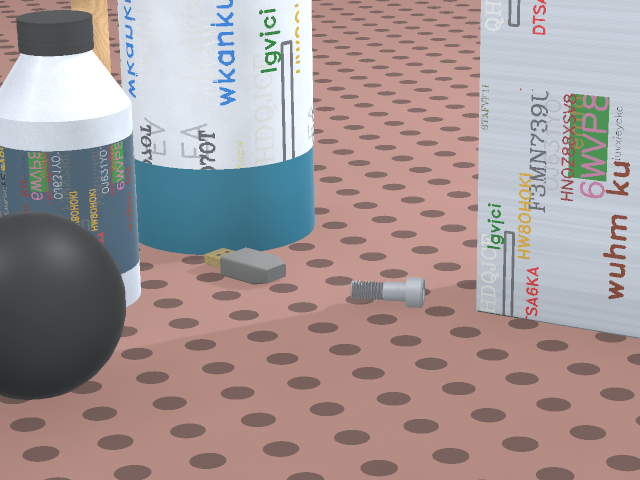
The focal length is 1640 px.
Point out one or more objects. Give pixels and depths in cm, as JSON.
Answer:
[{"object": "ball", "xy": [55, 305], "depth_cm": 55.2}, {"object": "bolt", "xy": [392, 291], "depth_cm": 66.8}]

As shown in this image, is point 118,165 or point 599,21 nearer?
point 599,21

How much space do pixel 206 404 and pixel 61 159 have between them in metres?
0.125

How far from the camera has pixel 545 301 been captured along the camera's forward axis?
2.128 feet

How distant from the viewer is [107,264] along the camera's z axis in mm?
573

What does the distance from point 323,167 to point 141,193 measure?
15.5 cm

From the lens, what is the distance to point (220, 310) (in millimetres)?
671

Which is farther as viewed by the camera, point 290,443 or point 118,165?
point 118,165

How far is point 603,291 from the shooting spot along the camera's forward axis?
2.084ft

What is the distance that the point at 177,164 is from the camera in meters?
0.730

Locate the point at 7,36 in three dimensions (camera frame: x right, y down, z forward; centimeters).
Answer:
(-23.7, -15.5, 124.8)

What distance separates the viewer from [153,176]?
73.9cm

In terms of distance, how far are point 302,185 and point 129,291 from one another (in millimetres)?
114

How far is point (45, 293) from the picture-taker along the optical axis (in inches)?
21.72

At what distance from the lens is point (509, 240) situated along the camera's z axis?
2.128ft

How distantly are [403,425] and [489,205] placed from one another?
0.402 ft

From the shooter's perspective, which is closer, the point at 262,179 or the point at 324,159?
the point at 262,179

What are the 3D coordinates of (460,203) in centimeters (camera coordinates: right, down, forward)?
(6.9, -1.8, 81.1)
